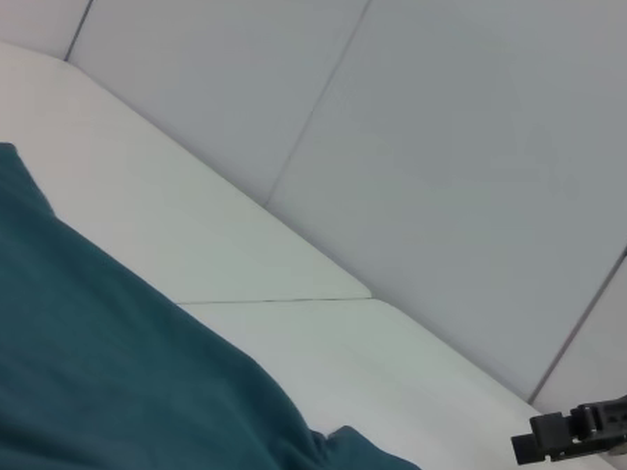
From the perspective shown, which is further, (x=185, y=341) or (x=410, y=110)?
(x=410, y=110)

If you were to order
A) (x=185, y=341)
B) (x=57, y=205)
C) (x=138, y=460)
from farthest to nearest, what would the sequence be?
1. (x=57, y=205)
2. (x=185, y=341)
3. (x=138, y=460)

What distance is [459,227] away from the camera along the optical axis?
35.43 inches

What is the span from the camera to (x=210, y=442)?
18.48 inches

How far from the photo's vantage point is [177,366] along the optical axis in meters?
0.53

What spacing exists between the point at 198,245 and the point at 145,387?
300 mm

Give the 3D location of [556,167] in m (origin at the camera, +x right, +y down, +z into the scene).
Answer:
(0.242, -0.067, 0.848)

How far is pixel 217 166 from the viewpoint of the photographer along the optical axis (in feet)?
3.52

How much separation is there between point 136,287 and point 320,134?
1.487 feet

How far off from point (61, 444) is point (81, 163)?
18.61 inches

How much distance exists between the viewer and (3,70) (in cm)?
97.6

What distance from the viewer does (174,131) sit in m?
1.11

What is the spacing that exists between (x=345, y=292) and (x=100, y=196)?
0.27 m

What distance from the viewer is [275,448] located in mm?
489

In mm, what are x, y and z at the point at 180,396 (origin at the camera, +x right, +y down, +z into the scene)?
(-78, 95, 498)

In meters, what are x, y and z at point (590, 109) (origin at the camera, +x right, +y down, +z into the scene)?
(0.270, -0.123, 0.834)

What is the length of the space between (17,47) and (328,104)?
1.389 ft

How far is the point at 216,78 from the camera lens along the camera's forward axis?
1.08 m

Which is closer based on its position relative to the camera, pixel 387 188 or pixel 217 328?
pixel 217 328

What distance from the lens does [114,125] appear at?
3.299ft

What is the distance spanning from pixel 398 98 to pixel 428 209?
131 mm

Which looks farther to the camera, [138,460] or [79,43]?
[79,43]

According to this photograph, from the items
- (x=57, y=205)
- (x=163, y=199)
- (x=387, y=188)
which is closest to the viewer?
(x=57, y=205)
